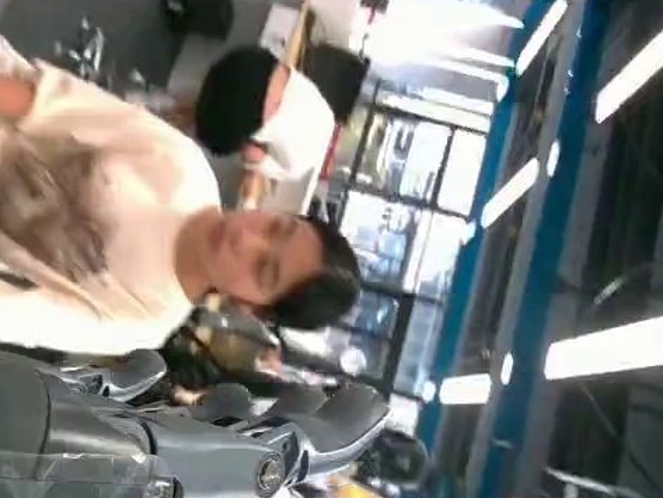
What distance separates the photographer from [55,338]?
35.77 inches

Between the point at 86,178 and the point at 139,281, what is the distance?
0.649 feet

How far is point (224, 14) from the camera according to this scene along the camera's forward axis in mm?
3044

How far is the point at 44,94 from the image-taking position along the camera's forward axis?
93.8cm

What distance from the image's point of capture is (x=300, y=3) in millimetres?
2967

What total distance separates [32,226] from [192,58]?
244.2cm

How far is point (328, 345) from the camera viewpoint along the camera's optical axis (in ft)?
7.04

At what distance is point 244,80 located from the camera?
84.86 inches

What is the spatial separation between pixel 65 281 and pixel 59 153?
222 millimetres

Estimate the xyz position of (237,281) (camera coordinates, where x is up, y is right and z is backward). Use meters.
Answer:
(-0.048, -0.142, -0.903)

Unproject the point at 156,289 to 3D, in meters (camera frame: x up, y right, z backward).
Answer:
(-0.067, -0.286, -0.961)

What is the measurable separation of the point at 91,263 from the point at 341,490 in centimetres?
137.7

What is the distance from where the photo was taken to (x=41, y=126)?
95.8 cm

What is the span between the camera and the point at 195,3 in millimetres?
2989

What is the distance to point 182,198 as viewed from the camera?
0.98 meters

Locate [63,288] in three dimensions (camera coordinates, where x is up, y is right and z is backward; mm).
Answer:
(-64, -433, -932)
